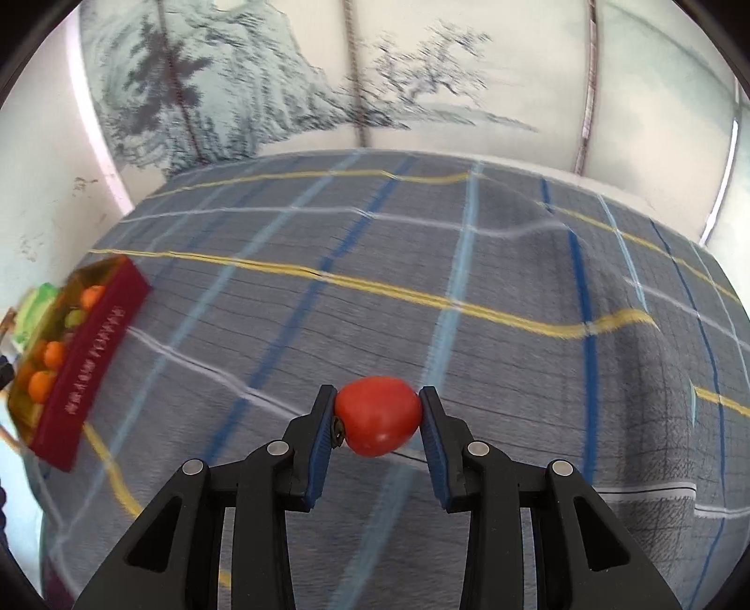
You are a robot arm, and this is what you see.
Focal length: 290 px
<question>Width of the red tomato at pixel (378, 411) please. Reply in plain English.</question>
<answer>To fit around the red tomato at pixel (378, 411), the fingers should spread 3.0 centimetres.</answer>
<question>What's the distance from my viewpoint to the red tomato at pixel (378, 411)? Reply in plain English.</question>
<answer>The camera is separated from the red tomato at pixel (378, 411) by 9.7 centimetres.</answer>
